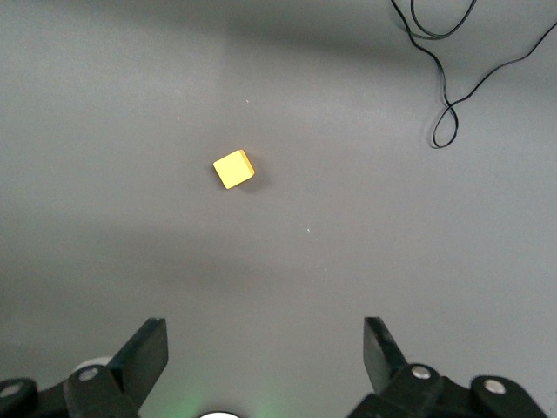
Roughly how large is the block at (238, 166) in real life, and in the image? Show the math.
Physical size ≈ 6.0 cm
Edge pixels: (218, 177), (250, 161)
Apparent size = √((250 − 218)² + (177 − 161)²) = 36 px
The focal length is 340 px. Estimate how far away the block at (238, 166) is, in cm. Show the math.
Depth = focal length × physical size / apparent size = 340 × 6.0 / 36 = 56.7 cm
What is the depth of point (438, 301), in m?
0.658
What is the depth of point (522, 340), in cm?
67.0
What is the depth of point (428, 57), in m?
0.575
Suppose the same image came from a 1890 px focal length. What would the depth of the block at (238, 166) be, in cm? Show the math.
Depth = focal length × physical size / apparent size = 1890 × 6.0 / 36 = 315.0 cm
